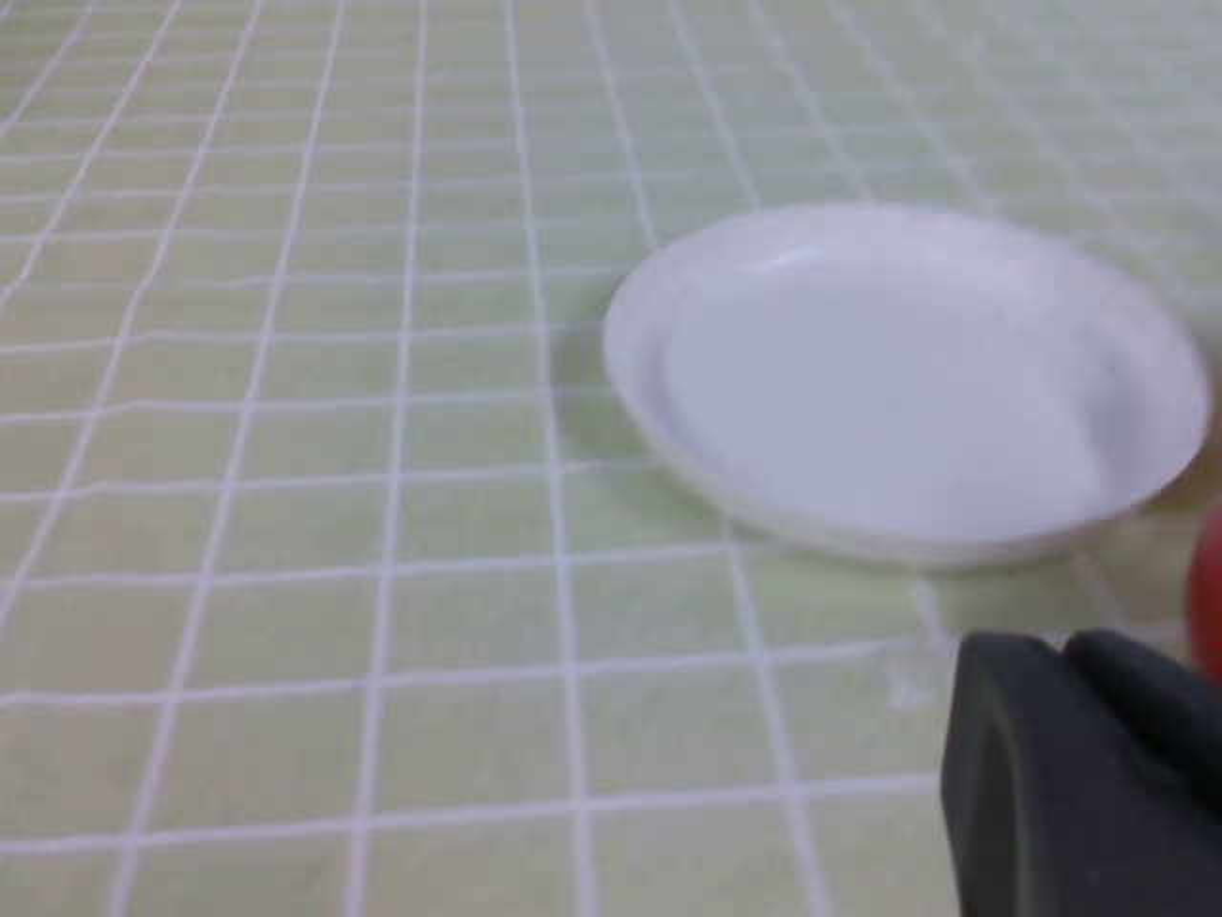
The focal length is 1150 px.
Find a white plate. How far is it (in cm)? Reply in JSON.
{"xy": [888, 383], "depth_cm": 38.3}
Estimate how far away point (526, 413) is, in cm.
37.4
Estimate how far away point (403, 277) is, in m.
0.44
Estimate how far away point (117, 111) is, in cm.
56.3
